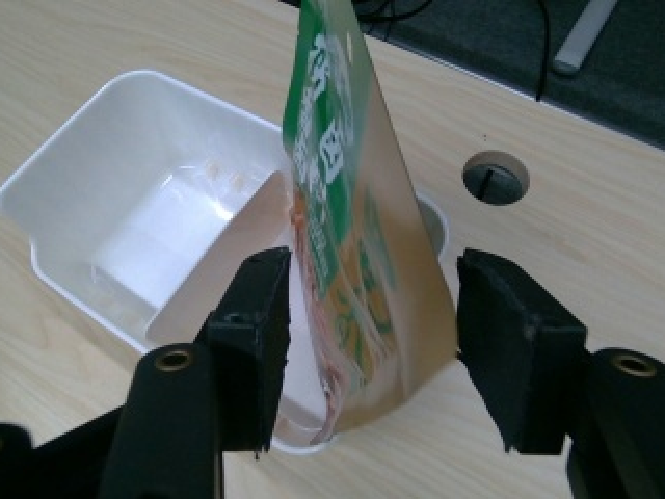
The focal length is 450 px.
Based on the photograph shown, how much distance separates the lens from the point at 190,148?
0.351 meters

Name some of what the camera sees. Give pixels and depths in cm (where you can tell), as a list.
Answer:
- pouch (348, 208)
- tub (67, 146): 28.0 cm

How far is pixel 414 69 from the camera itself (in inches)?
15.64

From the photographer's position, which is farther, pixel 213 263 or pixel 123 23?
pixel 123 23

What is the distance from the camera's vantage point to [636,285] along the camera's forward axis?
0.303m

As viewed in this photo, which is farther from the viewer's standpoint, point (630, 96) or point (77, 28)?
point (630, 96)

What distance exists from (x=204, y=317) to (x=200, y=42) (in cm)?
28.1

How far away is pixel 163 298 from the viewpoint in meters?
0.319

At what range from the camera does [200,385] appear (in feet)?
0.201

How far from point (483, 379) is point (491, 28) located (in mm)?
1514

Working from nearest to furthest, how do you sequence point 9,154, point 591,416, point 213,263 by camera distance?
point 591,416 → point 213,263 → point 9,154

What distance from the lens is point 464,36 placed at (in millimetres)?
1352

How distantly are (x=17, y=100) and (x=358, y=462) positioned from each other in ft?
1.403

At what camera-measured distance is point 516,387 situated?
0.075m

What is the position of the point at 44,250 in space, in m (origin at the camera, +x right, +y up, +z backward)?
(-0.186, -0.001, -0.289)

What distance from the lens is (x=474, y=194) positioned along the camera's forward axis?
0.357 m

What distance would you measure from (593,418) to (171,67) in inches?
17.49

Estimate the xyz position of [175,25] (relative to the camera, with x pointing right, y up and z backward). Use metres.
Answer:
(-0.154, 0.219, -0.440)
